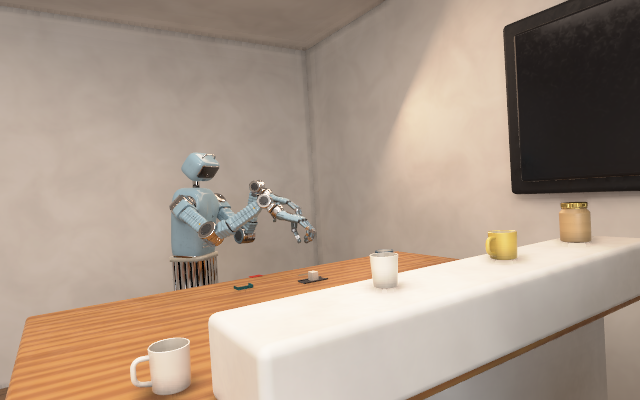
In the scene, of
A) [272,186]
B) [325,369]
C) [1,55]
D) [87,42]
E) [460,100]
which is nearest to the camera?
[325,369]

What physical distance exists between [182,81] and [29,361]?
2.96 metres

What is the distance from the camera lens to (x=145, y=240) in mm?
3436

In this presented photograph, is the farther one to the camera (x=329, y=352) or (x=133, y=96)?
(x=133, y=96)

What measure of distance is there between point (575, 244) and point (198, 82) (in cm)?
326.2

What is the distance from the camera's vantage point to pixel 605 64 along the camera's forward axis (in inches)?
75.78

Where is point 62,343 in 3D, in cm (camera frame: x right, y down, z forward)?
(-74.4, 41.5, 119.8)

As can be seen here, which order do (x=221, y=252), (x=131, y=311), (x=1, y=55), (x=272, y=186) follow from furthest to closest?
1. (x=272, y=186)
2. (x=221, y=252)
3. (x=1, y=55)
4. (x=131, y=311)

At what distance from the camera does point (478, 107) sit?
261.2cm

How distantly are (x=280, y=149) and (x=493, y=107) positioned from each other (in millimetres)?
2160

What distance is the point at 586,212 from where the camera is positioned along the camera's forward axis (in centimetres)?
134.0

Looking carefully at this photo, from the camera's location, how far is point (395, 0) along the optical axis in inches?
124.37

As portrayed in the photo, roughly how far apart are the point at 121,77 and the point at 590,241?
11.119 feet

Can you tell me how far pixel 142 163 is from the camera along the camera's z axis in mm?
3433

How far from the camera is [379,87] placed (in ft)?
11.07

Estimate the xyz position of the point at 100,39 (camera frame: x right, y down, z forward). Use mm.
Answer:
(-1736, -1270, 3281)

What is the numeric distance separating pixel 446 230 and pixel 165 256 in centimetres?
229.7

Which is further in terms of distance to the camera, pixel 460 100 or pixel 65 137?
pixel 65 137

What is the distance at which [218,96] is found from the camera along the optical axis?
379.1 cm

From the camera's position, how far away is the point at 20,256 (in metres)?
2.98

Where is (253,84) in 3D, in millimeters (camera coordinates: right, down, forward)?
(-638, -1108, 3980)

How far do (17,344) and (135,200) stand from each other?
1.29m

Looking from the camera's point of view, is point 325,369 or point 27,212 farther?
point 27,212
